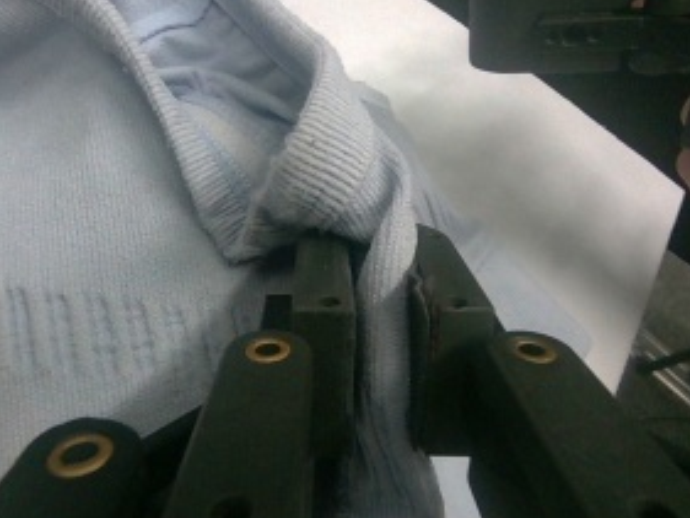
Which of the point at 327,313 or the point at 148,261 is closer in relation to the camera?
the point at 327,313

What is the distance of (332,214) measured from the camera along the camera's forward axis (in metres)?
0.10

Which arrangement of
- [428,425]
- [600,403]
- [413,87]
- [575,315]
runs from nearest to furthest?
[600,403] < [428,425] < [575,315] < [413,87]

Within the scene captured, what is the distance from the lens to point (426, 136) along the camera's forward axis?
267 millimetres

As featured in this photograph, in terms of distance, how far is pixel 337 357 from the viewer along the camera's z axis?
3.13 inches

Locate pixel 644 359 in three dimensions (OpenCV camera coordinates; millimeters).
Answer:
(602, 202, 1101)

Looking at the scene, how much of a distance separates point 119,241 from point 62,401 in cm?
3.9

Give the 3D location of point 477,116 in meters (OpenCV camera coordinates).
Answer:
(0.072, -0.078, 0.293)

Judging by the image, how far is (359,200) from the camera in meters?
0.10

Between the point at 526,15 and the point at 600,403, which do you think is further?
the point at 526,15

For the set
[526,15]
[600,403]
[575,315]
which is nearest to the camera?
[600,403]

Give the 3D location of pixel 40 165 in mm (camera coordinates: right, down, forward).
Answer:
(-77, -24, 131)

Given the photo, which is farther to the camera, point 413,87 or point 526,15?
point 413,87

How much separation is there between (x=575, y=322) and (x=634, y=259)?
2.72 inches

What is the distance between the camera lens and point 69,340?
4.22 inches

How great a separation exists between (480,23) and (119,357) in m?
0.12

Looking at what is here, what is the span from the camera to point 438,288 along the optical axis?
0.09 meters

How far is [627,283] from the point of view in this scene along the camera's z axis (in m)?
0.26

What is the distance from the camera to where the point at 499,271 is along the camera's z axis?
9.17 inches

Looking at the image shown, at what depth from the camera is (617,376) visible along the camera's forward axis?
0.23 m

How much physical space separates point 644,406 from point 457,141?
1001mm

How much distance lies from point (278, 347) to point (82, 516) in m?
0.03
